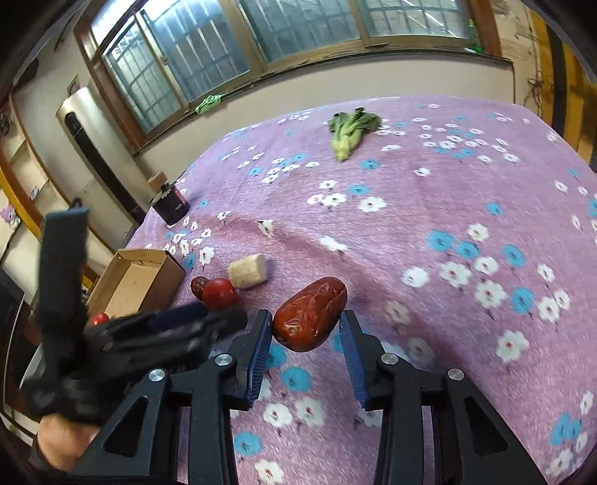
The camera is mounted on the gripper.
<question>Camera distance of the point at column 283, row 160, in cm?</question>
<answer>Somewhere near 35.9 centimeters.</answer>
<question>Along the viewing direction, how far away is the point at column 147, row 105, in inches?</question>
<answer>That's 52.4 inches.</answer>
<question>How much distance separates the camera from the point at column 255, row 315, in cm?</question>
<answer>Close to 18.7 centimeters.</answer>
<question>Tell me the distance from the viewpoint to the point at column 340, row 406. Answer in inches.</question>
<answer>It's 4.8 inches away.</answer>
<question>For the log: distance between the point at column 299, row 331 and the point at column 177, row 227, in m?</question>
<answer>Around 0.333 meters.</answer>
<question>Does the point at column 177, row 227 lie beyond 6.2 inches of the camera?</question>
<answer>Yep.</answer>
